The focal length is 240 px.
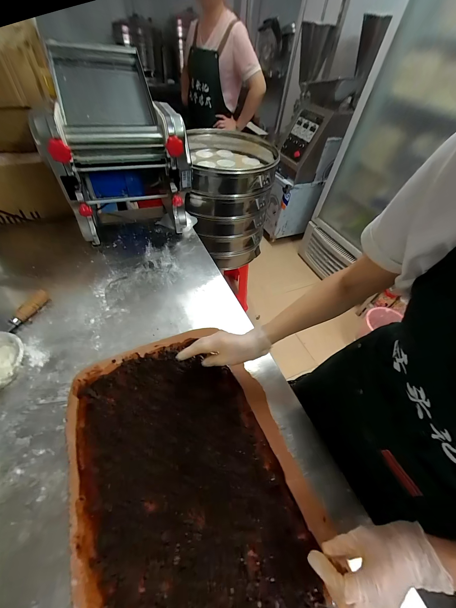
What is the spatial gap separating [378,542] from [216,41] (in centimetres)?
192.2

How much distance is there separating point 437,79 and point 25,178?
1.718 meters

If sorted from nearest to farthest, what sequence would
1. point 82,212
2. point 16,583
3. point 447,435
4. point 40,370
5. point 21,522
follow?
point 447,435
point 16,583
point 21,522
point 40,370
point 82,212

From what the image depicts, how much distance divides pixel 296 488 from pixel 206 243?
0.946 meters

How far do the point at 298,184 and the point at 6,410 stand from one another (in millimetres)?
1965

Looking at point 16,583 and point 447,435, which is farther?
point 16,583

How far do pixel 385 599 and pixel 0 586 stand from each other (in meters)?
0.503

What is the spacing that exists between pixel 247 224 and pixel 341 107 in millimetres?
1284

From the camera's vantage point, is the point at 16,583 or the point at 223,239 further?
the point at 223,239

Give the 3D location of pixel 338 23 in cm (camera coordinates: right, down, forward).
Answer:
(76.9, -196.1, 165.4)

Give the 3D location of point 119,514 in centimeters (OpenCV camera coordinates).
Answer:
(-17.2, 33.3, 37.3)

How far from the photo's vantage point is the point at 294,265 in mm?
2001

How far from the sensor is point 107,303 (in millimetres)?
649

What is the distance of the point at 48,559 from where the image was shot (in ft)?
1.136

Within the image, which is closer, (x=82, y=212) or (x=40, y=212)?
(x=82, y=212)

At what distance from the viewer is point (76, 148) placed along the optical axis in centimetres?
58.6

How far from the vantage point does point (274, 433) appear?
480mm

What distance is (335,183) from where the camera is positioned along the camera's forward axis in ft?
5.571

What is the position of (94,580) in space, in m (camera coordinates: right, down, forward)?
(-0.188, 0.389, 0.333)

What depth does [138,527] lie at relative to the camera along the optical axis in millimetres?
368

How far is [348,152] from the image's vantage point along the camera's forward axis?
157.3 cm

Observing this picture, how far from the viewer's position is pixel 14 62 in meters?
0.598

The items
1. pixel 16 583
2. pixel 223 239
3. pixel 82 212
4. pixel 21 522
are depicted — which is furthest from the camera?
pixel 223 239
